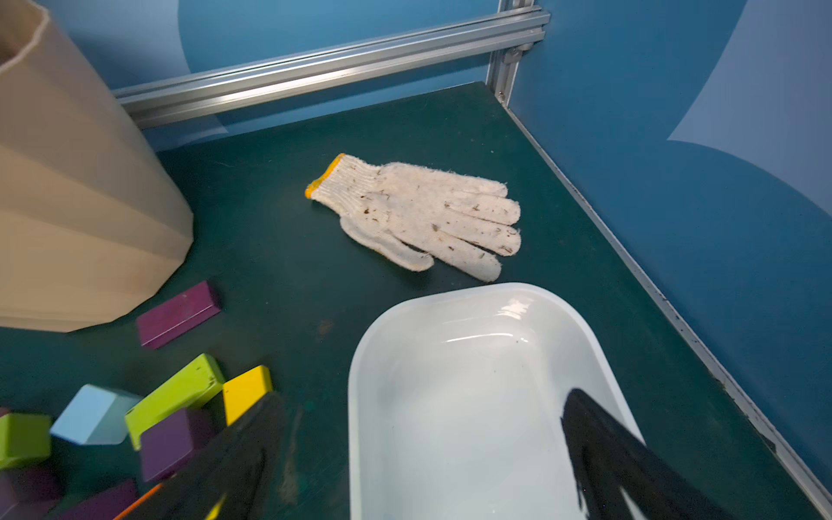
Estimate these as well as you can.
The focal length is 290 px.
1. To tow the cube seen at (91, 421) closer to the centre of the photo, which side of it should the rope be tied to, right or left?
right
2. If the robot was trying to centre the cube seen at (91, 421), did its aim overshoot to the left?
no
